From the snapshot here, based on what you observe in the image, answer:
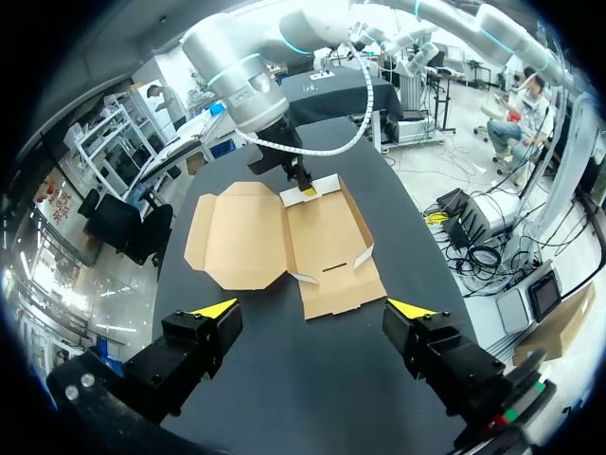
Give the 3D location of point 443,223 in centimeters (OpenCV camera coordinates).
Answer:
(80.3, -6.7, 102.7)

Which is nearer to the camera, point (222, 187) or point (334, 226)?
point (334, 226)

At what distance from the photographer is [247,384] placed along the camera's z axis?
262 millimetres

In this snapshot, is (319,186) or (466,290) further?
(466,290)

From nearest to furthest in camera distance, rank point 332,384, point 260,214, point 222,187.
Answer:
1. point 332,384
2. point 260,214
3. point 222,187

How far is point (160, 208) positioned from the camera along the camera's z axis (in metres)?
1.35

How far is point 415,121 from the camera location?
4.549ft

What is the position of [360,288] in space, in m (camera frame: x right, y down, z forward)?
(0.082, 0.092, 0.322)

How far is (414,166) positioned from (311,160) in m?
1.34

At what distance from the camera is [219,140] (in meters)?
3.09

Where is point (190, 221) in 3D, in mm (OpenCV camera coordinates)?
(-391, -42, 559)

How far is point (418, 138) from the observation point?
1.53m

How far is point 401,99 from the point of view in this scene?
1499 millimetres

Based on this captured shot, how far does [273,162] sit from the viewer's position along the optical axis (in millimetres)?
342

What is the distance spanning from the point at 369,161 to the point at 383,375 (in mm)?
494

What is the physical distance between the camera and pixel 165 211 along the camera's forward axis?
1.31m

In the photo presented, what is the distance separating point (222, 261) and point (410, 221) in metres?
0.36

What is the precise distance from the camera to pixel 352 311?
0.30m

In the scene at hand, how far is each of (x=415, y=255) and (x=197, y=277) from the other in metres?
0.48

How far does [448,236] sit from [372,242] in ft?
3.10

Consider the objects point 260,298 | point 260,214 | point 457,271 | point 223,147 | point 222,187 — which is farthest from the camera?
point 223,147

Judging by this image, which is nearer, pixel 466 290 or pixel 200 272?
pixel 200 272

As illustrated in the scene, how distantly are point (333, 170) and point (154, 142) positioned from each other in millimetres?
3688
